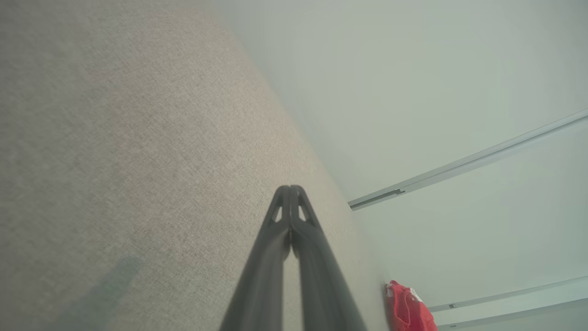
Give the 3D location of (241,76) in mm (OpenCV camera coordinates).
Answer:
(-75, -125, 338)

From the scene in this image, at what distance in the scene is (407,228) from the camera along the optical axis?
100.1 cm

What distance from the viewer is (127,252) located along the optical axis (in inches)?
5.36

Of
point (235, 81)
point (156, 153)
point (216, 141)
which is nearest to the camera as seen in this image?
point (156, 153)

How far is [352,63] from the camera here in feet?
2.096

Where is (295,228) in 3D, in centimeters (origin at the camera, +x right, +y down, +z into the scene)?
(0.1, 2.4, 8.0)

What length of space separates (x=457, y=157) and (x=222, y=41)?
819mm

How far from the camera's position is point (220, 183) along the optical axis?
21.2 centimetres

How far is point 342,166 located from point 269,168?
603 millimetres

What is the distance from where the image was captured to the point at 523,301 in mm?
1050

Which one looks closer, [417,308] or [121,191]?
[121,191]

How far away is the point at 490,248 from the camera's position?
97.2 centimetres

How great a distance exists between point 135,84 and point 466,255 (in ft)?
4.449

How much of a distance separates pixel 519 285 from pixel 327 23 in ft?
4.909

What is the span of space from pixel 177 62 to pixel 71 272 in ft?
0.642

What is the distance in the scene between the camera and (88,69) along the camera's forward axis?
0.500 ft

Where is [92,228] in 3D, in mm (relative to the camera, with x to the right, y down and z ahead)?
(-114, 39, 126)

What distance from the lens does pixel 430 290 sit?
121.8 cm

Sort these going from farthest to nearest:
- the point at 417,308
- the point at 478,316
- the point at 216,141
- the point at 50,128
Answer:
1. the point at 478,316
2. the point at 417,308
3. the point at 216,141
4. the point at 50,128

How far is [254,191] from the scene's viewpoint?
0.247 meters

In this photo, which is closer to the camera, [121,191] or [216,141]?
[121,191]

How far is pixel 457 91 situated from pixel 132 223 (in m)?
0.807
